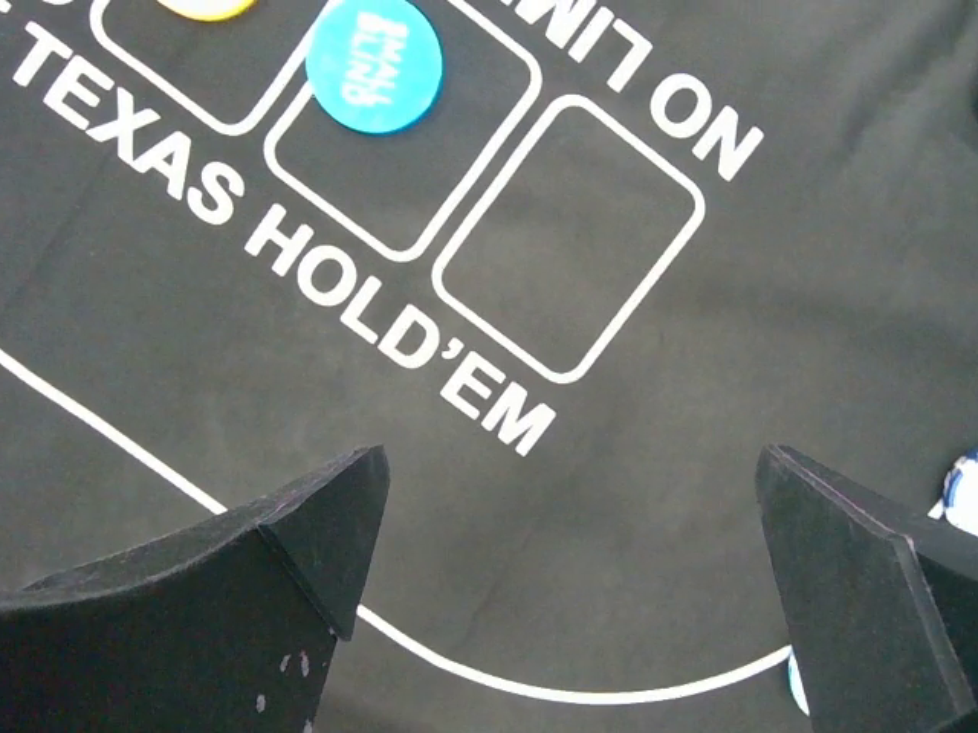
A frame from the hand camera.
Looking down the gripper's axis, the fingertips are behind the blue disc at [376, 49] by 169 mm.
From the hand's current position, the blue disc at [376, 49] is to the left.
